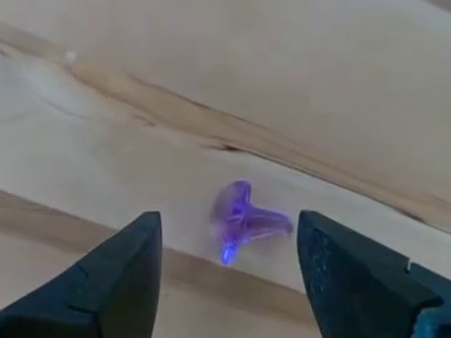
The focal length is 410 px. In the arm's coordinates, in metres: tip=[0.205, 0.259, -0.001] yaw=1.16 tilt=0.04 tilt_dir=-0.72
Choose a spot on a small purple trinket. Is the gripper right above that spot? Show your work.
Small purple trinket: at (246, 222)
Spot straight below the gripper: (233, 210)
Error right in the picture ≈ 0.004 m
Error up in the picture ≈ -0.005 m
Picture right, in the arm's axes = (cos(yaw), sin(yaw)) = (cos(1.16), sin(1.16)) = (0.399, 0.917)
Picture up, in the arm's axes = (-sin(yaw), cos(yaw)) = (-0.917, 0.399)
Move = error right · picture right + error up · picture up = 0.004 · (0.399, 0.917) + (-0.005) · (-0.917, 0.399) = (0.006, 0.002) m
New position = tip + move = (0.205, 0.259) + (0.006, 0.002) = (0.211, 0.261) m
Distance to move = √(0.006² + 0.002²) = 0.006 m
Lined up (within 0.02 m)? 0.006 < 0.02, so yes
